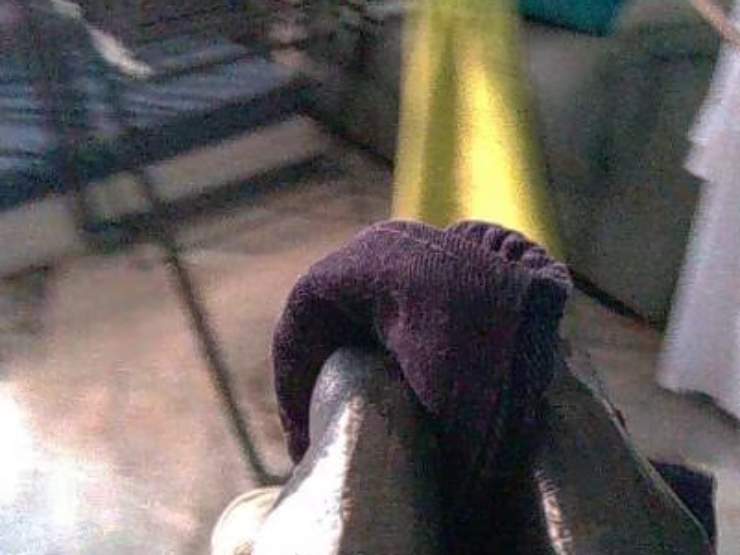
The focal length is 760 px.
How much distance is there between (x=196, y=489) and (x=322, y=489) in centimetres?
103.4

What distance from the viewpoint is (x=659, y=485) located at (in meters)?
0.065

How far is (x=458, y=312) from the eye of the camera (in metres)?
0.066

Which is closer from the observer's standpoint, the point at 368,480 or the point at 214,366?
the point at 368,480

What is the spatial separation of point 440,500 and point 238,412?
894mm

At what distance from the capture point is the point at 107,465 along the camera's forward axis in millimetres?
1072

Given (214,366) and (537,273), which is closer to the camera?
(537,273)

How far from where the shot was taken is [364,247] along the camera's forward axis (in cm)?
8.0

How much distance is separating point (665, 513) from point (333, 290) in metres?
0.040

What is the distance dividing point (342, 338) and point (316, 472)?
2.4cm

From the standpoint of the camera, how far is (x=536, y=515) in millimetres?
60

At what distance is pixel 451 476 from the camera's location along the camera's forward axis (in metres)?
0.066

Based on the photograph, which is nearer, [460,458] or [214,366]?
[460,458]

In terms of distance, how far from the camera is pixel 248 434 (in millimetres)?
936

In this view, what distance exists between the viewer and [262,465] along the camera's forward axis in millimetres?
966

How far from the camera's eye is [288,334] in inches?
3.70

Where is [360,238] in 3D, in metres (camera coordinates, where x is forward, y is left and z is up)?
(0.084, 0.001, 0.004)

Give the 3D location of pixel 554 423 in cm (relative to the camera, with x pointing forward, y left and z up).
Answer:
(6.6, -1.7, -1.3)

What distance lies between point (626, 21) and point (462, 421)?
3.339ft

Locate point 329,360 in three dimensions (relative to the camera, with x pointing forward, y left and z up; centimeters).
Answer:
(8.2, 0.4, -0.9)
